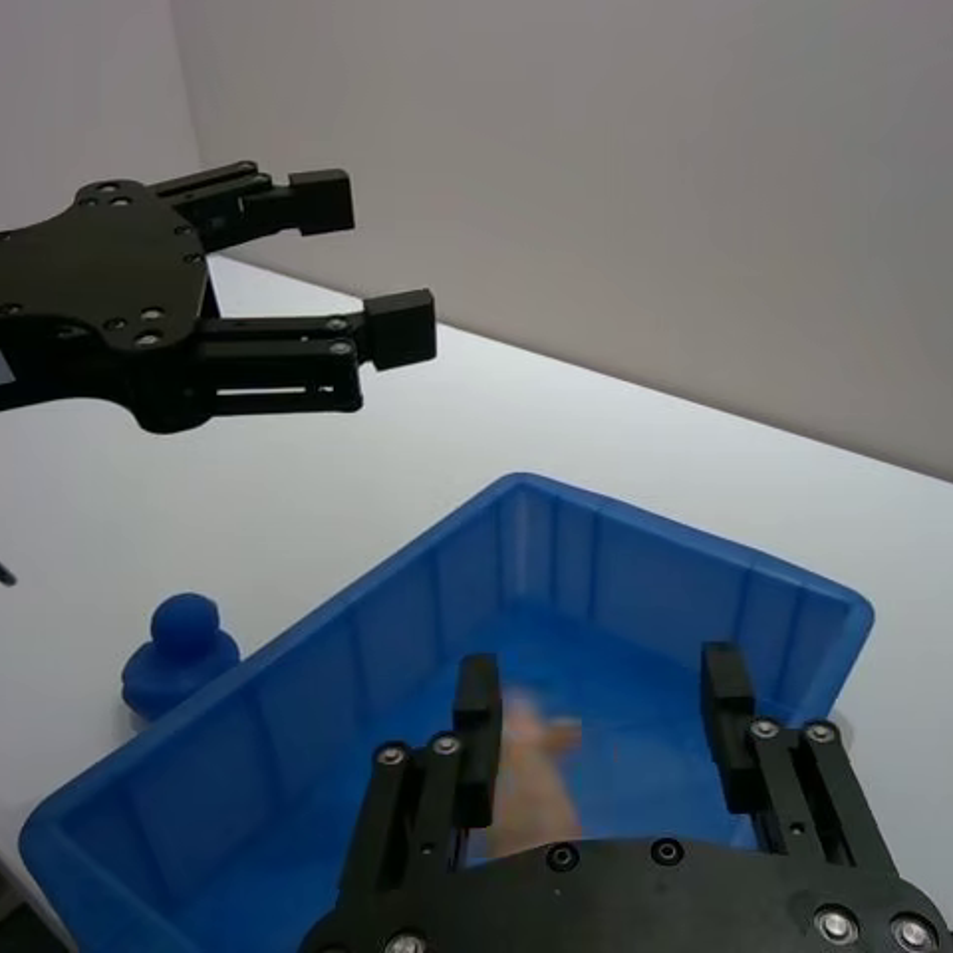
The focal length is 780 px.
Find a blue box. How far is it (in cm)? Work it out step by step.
Position in the image: (205, 838)
Edges: (40, 804), (862, 598)
Apparent size = √((862 − 40)² + (804 − 598)²) = 847 px
True size ≈ 28.1 cm
Distance from the camera = focal length × true size ÷ apparent size = 780 × 28.1 ÷ 847 = 25.9 cm
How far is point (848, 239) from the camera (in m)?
0.50
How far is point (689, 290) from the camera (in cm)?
57.7
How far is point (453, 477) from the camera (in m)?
0.50
